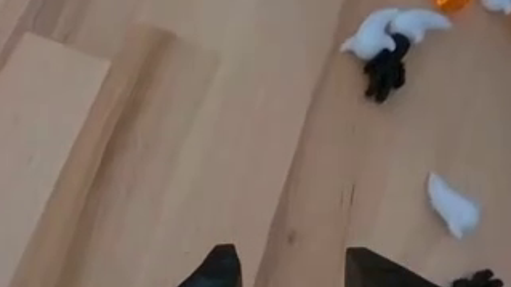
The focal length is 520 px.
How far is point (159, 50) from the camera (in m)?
0.243
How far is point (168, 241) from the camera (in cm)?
22.0
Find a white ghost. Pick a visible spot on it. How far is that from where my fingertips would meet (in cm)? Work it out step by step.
Where the fingertips would meet: at (306, 276), depth ≈ 11.0 cm
White ghost: at (455, 207), depth ≈ 23.8 cm
Forward = object depth - fingertip depth = 23.8 - 11.0 = 12.8 cm
Right of the fingertips ≈ 8.1 cm
Down from the fingertips ≈ -0.9 cm
Straight-line distance = √(forward² + right² + down²) = √(12.8² + 8.1² + (-0.9)²) = 15.2 cm
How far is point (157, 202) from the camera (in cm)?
22.3
